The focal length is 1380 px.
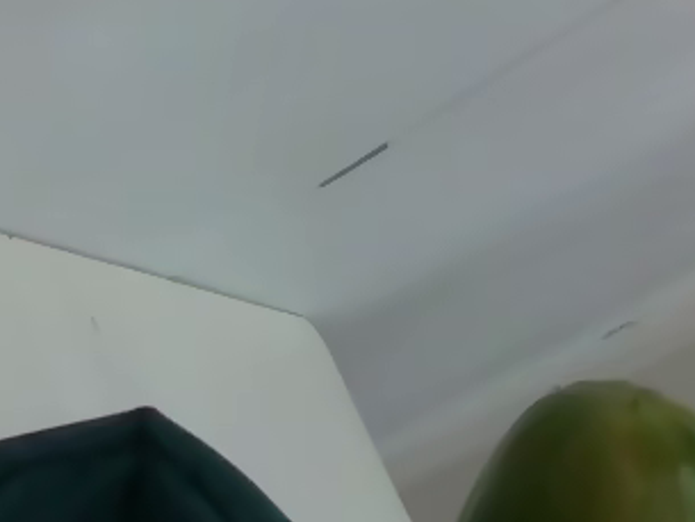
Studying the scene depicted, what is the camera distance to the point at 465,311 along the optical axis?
1.086m

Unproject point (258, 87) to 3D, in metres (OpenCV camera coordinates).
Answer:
(-0.038, -0.075, 0.604)

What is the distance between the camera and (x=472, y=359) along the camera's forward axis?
4.051 ft

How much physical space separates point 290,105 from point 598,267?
1.736 ft

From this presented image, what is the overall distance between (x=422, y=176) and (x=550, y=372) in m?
0.662

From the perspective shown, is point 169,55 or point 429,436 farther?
point 429,436

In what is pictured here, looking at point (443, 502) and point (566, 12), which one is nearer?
point (566, 12)

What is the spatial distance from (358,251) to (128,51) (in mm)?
352

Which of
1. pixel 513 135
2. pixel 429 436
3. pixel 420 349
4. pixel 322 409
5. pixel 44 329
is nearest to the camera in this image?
pixel 44 329

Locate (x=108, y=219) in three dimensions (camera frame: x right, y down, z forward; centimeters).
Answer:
(-11.6, -2.0, 67.0)

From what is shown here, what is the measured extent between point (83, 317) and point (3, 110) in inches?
6.35

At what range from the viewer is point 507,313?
3.736ft

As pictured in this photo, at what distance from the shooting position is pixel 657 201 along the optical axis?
1008 millimetres

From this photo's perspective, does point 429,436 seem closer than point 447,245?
No

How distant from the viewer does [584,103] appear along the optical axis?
0.776 meters

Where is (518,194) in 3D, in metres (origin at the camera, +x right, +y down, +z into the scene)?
(0.105, -0.041, 0.880)

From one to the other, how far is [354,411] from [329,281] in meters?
0.112

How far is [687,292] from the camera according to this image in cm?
132.0

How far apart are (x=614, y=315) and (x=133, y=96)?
807mm

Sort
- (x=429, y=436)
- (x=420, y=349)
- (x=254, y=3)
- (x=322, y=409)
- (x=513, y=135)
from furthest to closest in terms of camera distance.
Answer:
1. (x=429, y=436)
2. (x=420, y=349)
3. (x=322, y=409)
4. (x=513, y=135)
5. (x=254, y=3)

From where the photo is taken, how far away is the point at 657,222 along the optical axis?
1059 millimetres

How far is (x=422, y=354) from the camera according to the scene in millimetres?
1152

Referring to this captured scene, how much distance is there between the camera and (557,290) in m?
1.130
